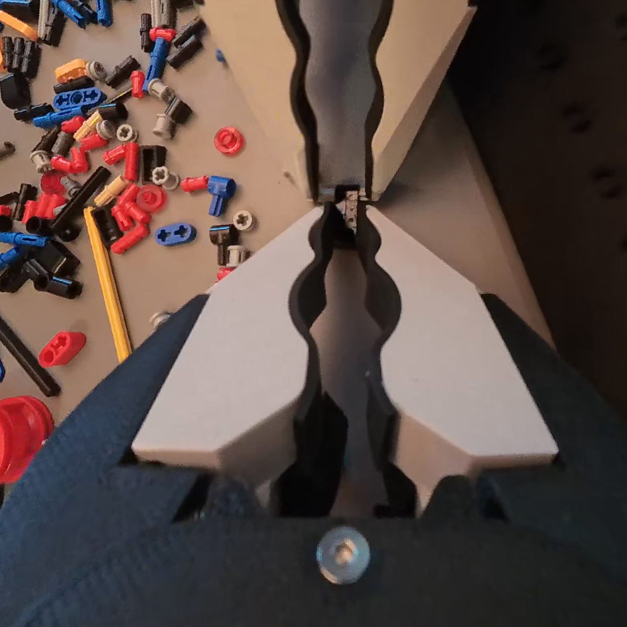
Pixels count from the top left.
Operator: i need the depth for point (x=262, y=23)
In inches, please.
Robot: 3.9 inches
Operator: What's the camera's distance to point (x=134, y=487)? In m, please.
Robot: 0.066 meters
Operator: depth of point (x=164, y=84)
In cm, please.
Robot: 17.6 centimeters
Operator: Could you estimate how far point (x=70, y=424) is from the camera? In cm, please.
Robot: 7.4 centimeters
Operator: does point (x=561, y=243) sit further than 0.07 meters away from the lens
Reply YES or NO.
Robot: YES
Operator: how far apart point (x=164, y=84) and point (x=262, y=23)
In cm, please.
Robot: 9.5 centimeters
